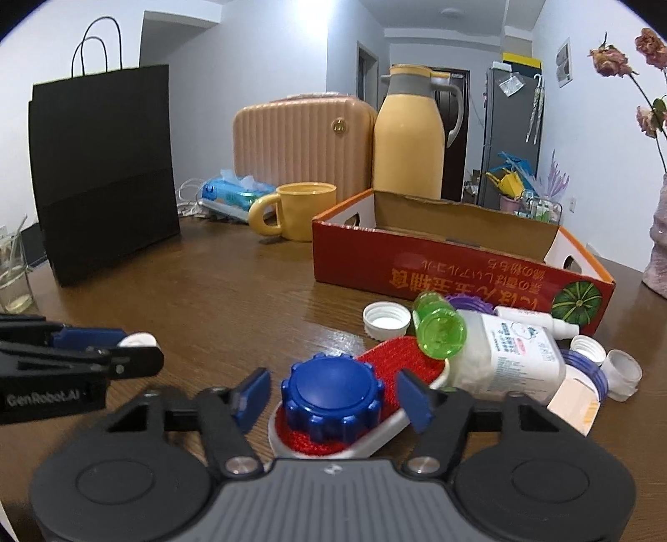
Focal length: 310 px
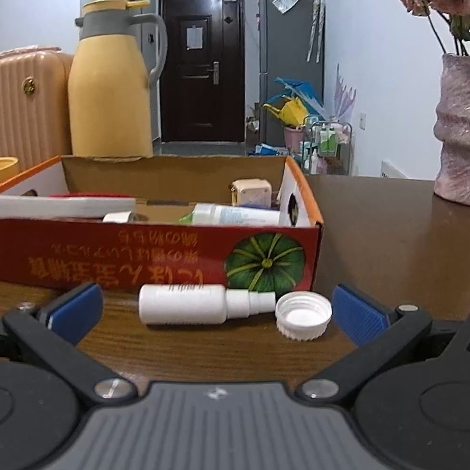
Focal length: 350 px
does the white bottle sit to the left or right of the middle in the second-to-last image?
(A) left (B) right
(B)

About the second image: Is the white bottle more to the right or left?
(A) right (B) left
(B)

